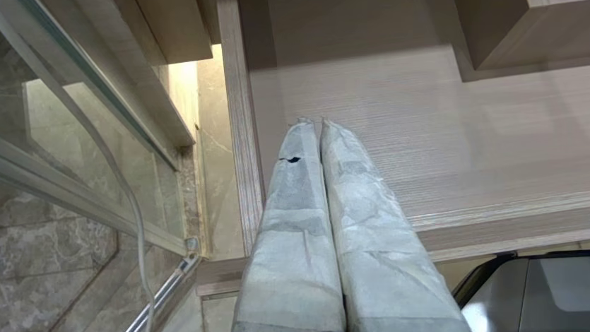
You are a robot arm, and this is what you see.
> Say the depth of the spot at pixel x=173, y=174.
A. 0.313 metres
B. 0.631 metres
B
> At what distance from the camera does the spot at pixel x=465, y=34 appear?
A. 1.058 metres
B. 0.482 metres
B
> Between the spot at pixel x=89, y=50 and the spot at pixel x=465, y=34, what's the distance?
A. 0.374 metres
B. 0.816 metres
A
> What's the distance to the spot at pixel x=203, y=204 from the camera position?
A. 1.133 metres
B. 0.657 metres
B
